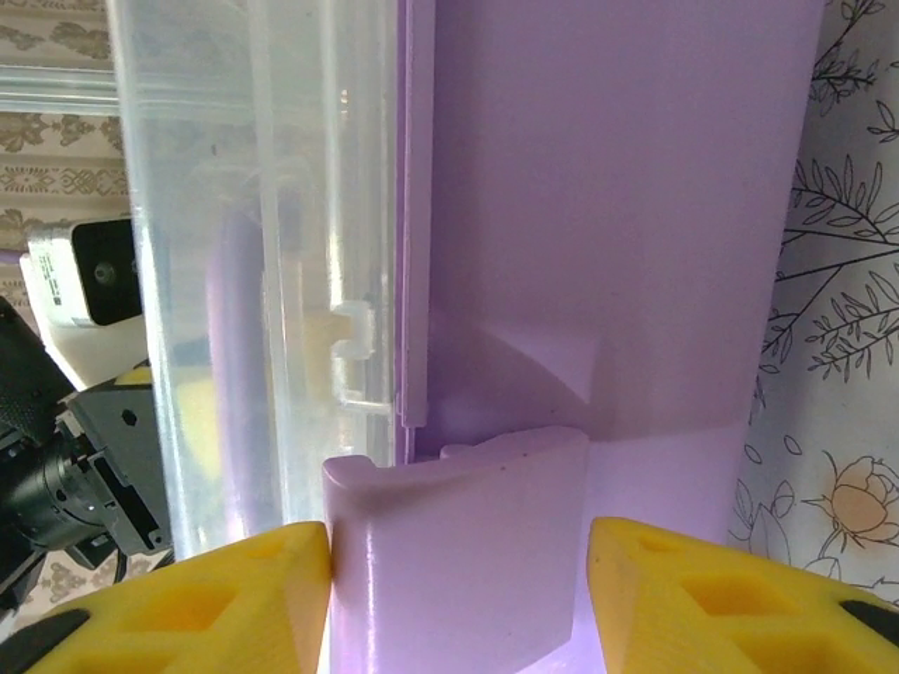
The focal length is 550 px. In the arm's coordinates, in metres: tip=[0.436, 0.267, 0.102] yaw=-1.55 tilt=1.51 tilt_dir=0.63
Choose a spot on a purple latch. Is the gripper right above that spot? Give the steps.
Purple latch: pixel (450, 492)
Going straight down, the gripper lands at: (509, 545)
Gap right in the picture ~ 0.015 m (measured in the arm's xy plane; from this camera angle, the point appears left of the landing spot)
Gap up in the picture ~ 0.006 m
Picture right, in the arm's axes = (cos(yaw), sin(yaw)) = (cos(-1.55), sin(-1.55)) = (0.021, -1.000)
Picture up, in the arm's axes = (-sin(yaw), cos(yaw)) = (1.000, 0.021)
Move = gap right * picture right + gap up * picture up = 0.015 * (0.021, -1.000) + 0.006 * (1.000, 0.021) = (0.006, -0.015) m
New position = tip + move = (0.436, 0.267) + (0.006, -0.015) = (0.442, 0.252) m
Distance to move = sqrt(0.006**2 + (-0.015)**2) = 0.016 m
Lined up (within 0.02 m)? 0.016 < 0.02, so yes
